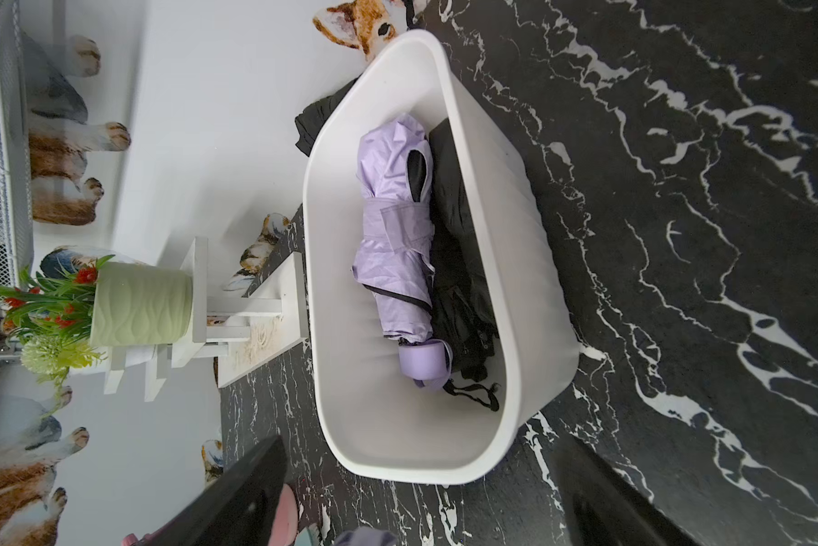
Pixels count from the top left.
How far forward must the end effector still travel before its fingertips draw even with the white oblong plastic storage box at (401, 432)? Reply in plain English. Estimated 0.087 meters.
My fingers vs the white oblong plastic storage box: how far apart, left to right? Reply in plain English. 0.015 meters to the left, approximately.
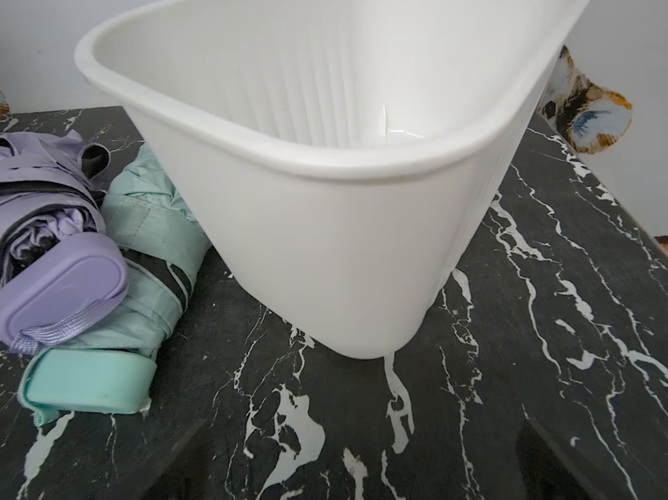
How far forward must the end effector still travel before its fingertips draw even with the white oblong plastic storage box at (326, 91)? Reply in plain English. Estimated 0.218 meters.
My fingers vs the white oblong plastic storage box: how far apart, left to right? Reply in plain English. 0.033 meters to the left, approximately.
